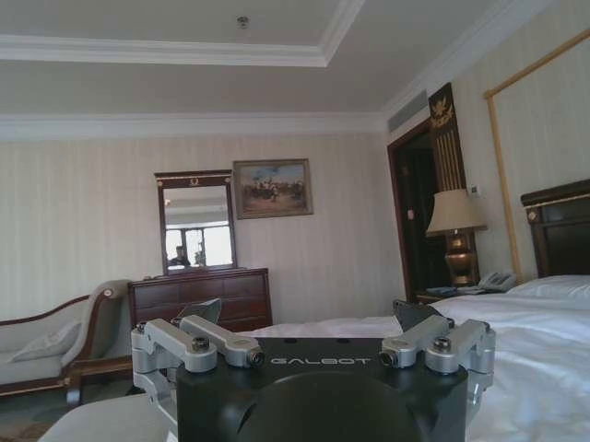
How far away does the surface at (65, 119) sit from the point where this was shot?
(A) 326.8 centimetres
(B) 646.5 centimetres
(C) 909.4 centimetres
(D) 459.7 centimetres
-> (A)
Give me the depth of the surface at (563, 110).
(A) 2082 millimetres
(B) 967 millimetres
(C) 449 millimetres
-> (A)
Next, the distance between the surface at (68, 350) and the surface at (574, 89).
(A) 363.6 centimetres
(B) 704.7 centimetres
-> (A)
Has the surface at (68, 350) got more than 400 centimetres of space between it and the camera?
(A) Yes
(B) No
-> (B)
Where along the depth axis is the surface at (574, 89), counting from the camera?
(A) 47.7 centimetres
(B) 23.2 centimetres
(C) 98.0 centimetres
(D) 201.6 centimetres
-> (D)
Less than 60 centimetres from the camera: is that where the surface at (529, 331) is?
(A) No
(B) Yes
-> (A)
